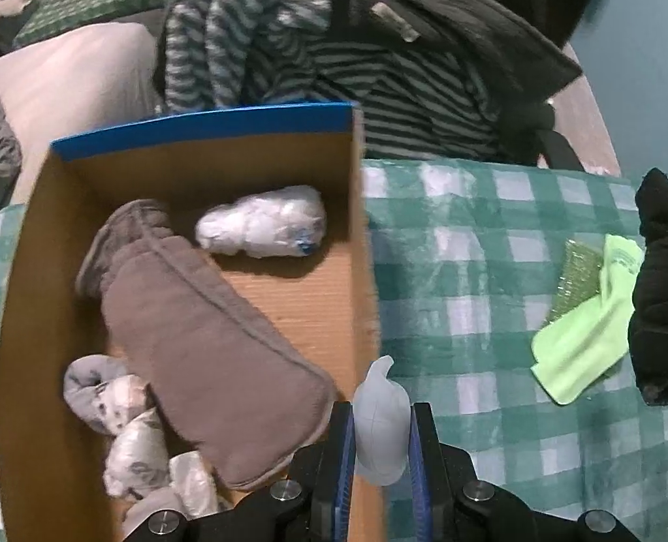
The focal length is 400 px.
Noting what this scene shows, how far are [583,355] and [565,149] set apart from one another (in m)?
0.311

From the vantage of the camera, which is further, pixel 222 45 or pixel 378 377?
pixel 222 45

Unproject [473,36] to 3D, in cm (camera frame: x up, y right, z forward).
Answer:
(26.5, 14.5, 36.9)

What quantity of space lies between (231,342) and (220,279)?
0.154 feet

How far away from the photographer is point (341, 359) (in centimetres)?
27.8

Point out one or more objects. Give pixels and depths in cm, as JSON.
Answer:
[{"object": "grey sock", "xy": [96, 392], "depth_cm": 22.5}, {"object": "checked tabletop", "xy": [477, 288], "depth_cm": 29.9}, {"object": "cardboard box", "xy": [293, 299], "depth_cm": 29.5}, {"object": "lime cloth", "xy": [589, 327], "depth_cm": 25.4}, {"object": "brown pouch", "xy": [211, 353], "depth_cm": 24.3}]

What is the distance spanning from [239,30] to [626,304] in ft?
1.472

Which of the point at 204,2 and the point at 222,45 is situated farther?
the point at 222,45

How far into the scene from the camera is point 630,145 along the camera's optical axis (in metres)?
0.648

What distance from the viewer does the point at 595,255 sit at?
11.65 inches

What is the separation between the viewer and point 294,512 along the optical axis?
0.071m

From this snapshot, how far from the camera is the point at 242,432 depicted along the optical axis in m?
0.237

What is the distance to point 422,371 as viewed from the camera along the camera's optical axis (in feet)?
0.910

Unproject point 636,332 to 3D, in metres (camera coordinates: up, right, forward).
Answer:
(-0.019, 0.105, 0.109)

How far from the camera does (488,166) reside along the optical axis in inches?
13.45

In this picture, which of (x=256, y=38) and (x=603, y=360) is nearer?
(x=603, y=360)

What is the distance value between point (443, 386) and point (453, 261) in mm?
99

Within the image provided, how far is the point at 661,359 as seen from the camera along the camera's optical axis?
100 mm
